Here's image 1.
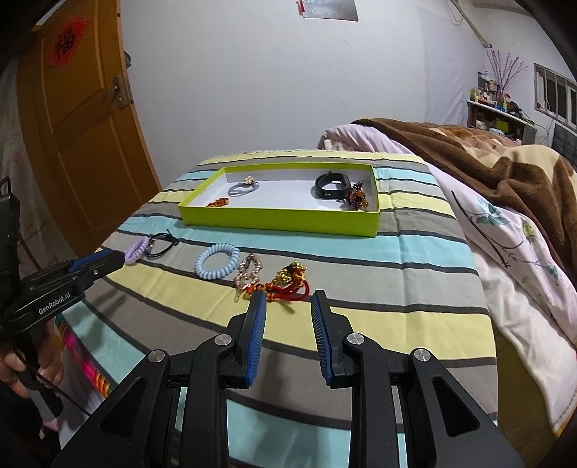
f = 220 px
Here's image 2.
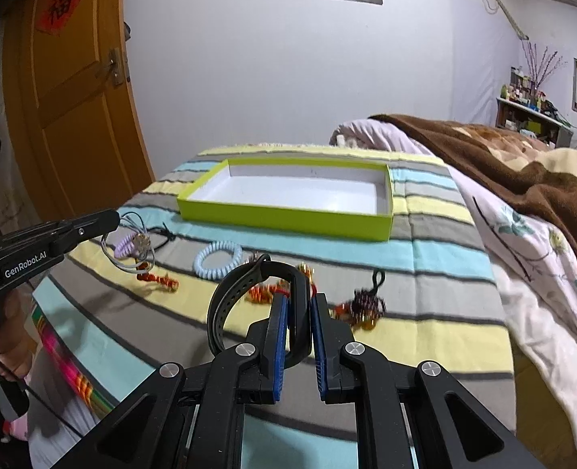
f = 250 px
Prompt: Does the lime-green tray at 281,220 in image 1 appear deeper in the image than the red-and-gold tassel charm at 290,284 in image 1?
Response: yes

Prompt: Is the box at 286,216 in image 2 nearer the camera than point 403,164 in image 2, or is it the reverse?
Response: the box at 286,216 in image 2

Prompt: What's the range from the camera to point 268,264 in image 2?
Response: around 14.0 cm

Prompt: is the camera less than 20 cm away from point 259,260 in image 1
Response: no

